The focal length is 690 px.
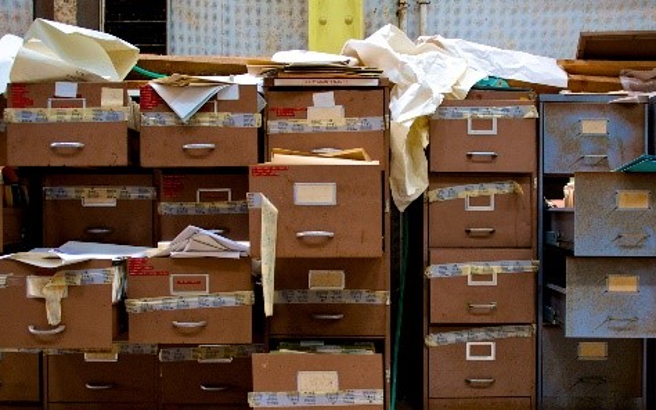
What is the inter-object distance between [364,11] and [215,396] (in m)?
2.27

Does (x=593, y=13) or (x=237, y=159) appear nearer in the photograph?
(x=237, y=159)

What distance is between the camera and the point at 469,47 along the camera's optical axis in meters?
3.24

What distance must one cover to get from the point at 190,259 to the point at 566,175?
5.28ft

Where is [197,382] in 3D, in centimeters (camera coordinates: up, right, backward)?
(-73, -54, -287)

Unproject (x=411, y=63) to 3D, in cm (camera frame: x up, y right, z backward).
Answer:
(60, 36, -294)

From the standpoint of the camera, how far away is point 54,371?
2.94m

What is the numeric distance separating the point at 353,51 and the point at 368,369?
1.41 metres

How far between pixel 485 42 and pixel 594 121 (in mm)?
1186

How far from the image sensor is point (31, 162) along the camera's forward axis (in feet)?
9.03

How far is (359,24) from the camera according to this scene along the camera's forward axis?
3.78m

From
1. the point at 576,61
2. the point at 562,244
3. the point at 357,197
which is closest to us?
the point at 357,197

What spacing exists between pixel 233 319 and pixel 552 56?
2.47m

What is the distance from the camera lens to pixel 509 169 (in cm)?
286

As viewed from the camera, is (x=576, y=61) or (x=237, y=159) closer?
(x=237, y=159)

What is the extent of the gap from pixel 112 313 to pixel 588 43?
249 centimetres

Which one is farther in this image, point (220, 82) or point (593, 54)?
point (593, 54)

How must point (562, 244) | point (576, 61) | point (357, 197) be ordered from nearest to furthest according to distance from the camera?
1. point (357, 197)
2. point (562, 244)
3. point (576, 61)

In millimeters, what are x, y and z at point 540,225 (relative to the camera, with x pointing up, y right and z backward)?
(-86, 922, -2930)

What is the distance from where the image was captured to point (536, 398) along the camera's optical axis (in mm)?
2873

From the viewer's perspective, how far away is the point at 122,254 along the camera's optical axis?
2670mm

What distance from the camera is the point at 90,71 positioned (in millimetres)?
2871

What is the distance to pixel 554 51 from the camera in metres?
3.88
